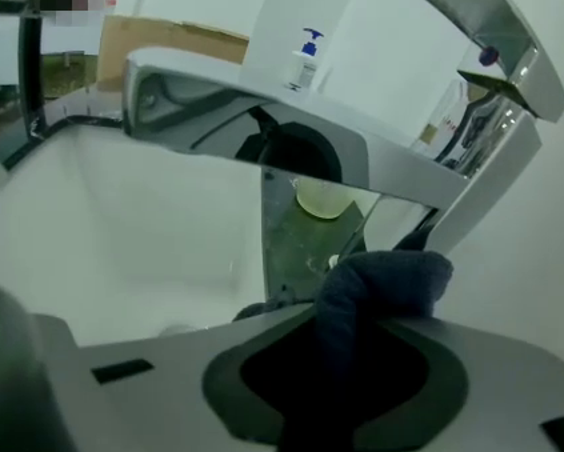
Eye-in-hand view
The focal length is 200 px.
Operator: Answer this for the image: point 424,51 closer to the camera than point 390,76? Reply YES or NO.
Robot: YES
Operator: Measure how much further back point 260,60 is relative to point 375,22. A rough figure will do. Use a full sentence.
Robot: Seen from the camera, point 260,60 lies further off than point 375,22 by about 0.21 m.
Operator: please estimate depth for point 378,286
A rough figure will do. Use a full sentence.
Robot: Along the camera's viewing axis, point 378,286 is 0.08 m out.
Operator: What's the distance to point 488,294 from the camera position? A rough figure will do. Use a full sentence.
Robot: Looking through the camera, point 488,294 is about 0.09 m away.
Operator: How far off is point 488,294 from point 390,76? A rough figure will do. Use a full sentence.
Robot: As the crow flies, point 390,76 to point 488,294 is 0.28 m.
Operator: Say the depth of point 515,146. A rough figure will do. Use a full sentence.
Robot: From the lens, point 515,146 is about 0.04 m away.
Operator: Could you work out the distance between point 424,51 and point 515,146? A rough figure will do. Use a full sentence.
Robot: A string stretched from point 424,51 to point 515,146 would measure 0.21 m.
